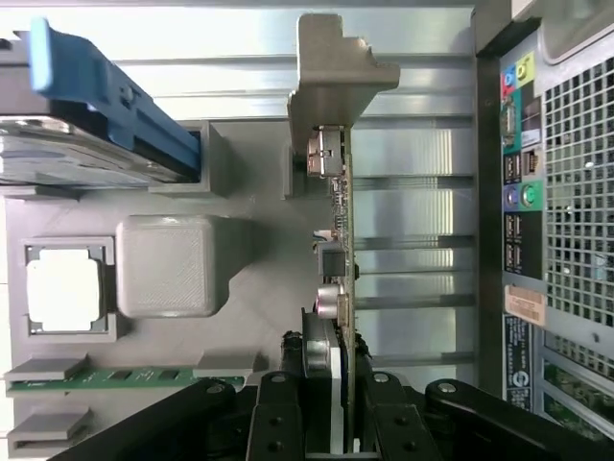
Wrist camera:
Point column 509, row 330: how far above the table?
About 1.7 cm.
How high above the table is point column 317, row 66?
About 15.4 cm.
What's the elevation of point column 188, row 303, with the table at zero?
About 14.2 cm.
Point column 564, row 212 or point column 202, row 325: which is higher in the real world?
Point column 564, row 212.
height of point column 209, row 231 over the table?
About 14.2 cm.
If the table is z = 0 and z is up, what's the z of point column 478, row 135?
About 1.8 cm.
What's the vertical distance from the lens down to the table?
About 24.6 cm.
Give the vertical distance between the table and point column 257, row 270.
About 0.0 cm.
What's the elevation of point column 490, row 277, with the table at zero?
About 1.7 cm.
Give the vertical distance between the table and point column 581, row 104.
About 8.3 cm.
